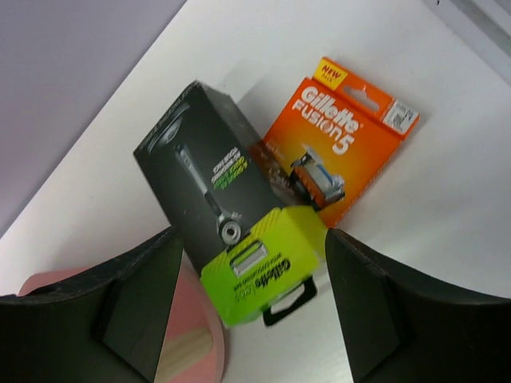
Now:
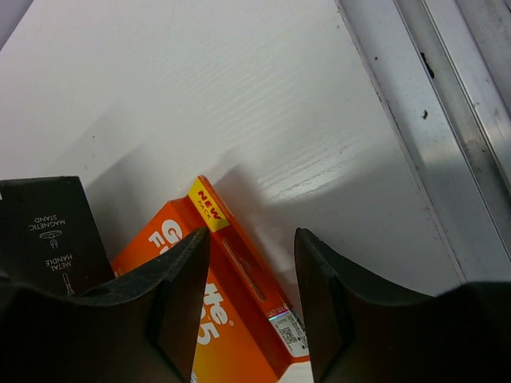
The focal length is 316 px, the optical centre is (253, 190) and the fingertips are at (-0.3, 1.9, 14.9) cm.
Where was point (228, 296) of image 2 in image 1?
[357, 111]
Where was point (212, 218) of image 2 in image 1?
[334, 79]
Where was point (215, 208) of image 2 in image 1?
[336, 71]
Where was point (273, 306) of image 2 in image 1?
[384, 108]
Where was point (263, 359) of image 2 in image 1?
[388, 133]
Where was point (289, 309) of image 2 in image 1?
[397, 100]
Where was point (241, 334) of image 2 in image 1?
[370, 127]
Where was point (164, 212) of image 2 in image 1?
[302, 85]
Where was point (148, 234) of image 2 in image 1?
[292, 104]
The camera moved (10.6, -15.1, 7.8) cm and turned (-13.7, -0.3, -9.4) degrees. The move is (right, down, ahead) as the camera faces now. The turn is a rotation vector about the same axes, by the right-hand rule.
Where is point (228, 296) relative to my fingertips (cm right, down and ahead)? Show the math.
Match in image 1: (357, 111)
Lens distortion: small
Without the rotation = (357, 111) rotated by (13.7, 0.3, 9.4) degrees = (387, 45)
Disparity in y = 45 - 296 = -251 px
Pixels from centre = 45 - 190 = -145 px
Depth = (focal length * move down - pixels from centre * move ahead) / disparity = (316 * (-15.1) - (-145) * 7.8) / (-251) = (-4771.6 - (-1131)) / (-251) = -3640.6 / (-251) = 14.5 cm
Right of the camera = (x - centre x) * depth / focal length = (228 - 253) * 14.5 / 316 = -1.1 cm
Down from the camera = (y - centre y) * depth / focal length = (296 - 190) * 14.5 / 316 = 4.9 cm
Offset = (right, down, depth) - fingertips = (-1.1, 4.9, 14.5) - (-0.3, 1.9, 14.9) = (-0.8, 3.0, -0.4) cm
Would the fingertips close on that exact spot? maybe
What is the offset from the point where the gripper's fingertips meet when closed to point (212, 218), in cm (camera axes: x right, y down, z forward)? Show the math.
Match in image 1: (334, 79)
Lens distortion: small
Without the rotation = (334, 79) rotated by (13.7, 0.3, 9.4) degrees = (371, 2)
Disparity in y = 2 - 218 = -216 px
Pixels from centre = 2 - 190 = -188 px
Depth = (focal length * move down - pixels from centre * move ahead) / disparity = (316 * (-15.1) - (-188) * 7.8) / (-216) = (-4771.6 - (-1466.4)) / (-216) = -3305.2 / (-216) = 15.3 cm
Right of the camera = (x - centre x) * depth / focal length = (212 - 253) * 15.3 / 316 = -2.0 cm
Down from the camera = (y - centre y) * depth / focal length = (218 - 190) * 15.3 / 316 = 1.4 cm
Offset = (right, down, depth) - fingertips = (-2.0, 1.4, 15.3) - (-0.3, 1.9, 14.9) = (-1.7, -0.5, 0.4) cm
Would the fingertips close on that exact spot? maybe
